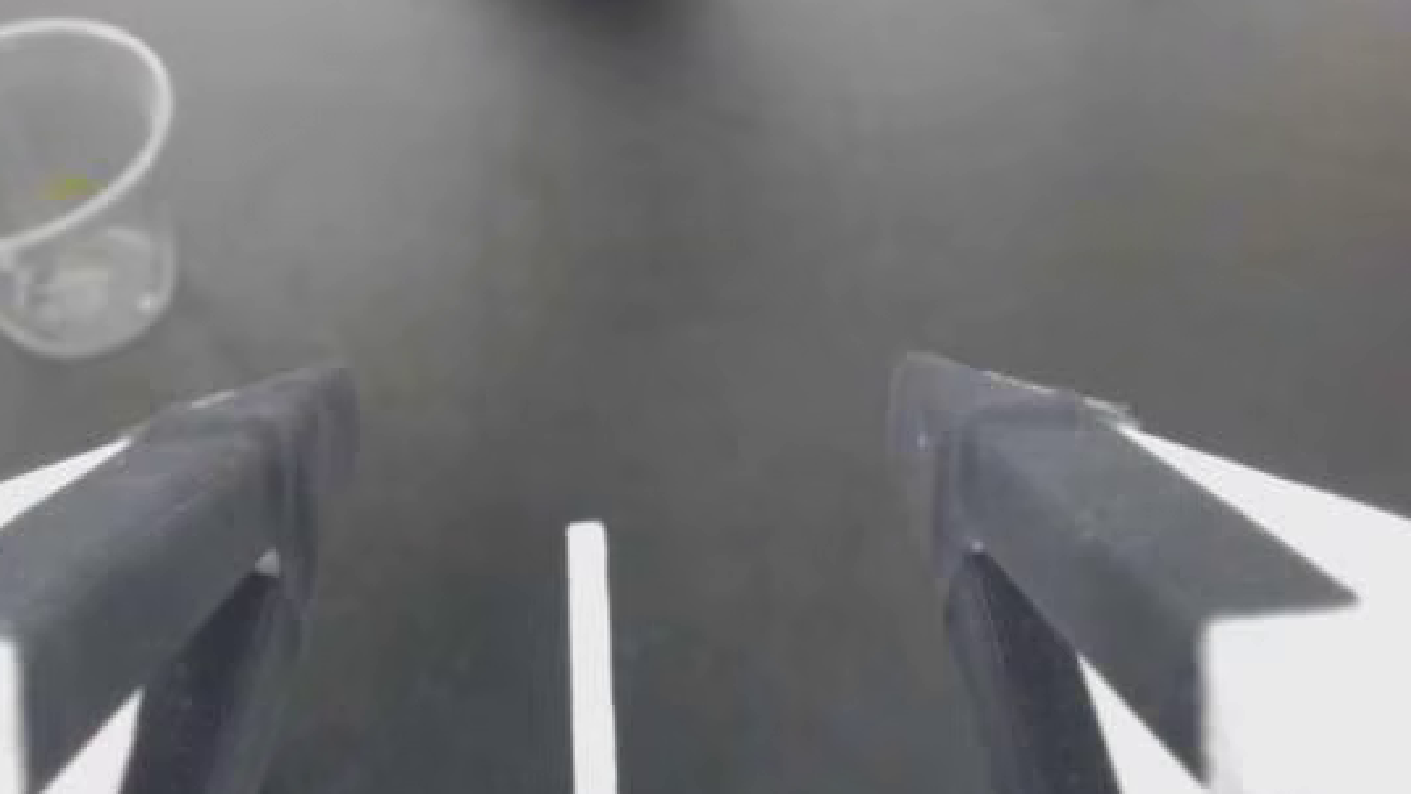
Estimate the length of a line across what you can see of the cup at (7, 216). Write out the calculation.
True size ≈ 9.3 cm
Edge pixels: (7, 24), (7, 337)
Size in the image = 337 - 24 = 313 px
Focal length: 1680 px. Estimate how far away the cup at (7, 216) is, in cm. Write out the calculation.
Depth = focal length × true size / size in the image = 1680 × 9.3 / 313 = 49.9 cm
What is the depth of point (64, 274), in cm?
49.5
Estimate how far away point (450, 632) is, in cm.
43.4
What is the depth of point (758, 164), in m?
0.523
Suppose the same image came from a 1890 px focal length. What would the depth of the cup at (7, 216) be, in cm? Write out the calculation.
Depth = focal length × true size / size in the image = 1890 × 9.3 / 313 = 56.2 cm
